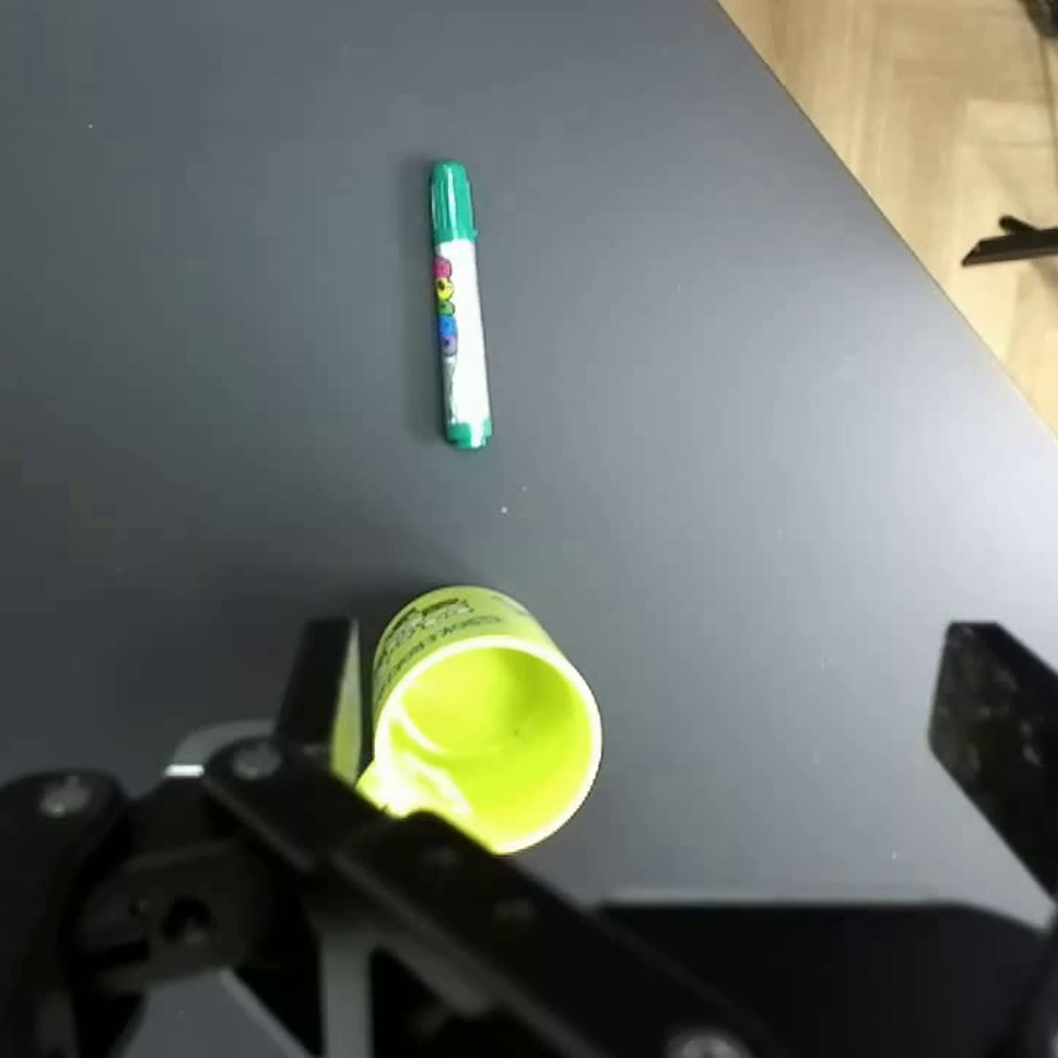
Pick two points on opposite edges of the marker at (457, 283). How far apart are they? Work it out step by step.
Real size: about 12.0 cm
Opposite edges: (449, 161), (470, 448)
Apparent size = sqrt((470 - 449)^2 + (448 - 161)^2) = 288 px
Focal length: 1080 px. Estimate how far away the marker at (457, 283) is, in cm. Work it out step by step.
Depth = focal length * real size / apparent size = 1080 * 12.0 / 288 = 45.0 cm
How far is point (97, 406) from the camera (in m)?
0.465
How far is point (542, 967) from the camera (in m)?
0.079
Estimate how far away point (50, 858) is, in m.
0.098
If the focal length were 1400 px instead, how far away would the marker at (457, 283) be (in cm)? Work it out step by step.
Depth = focal length * real size / apparent size = 1400 * 12.0 / 288 = 58.3 cm
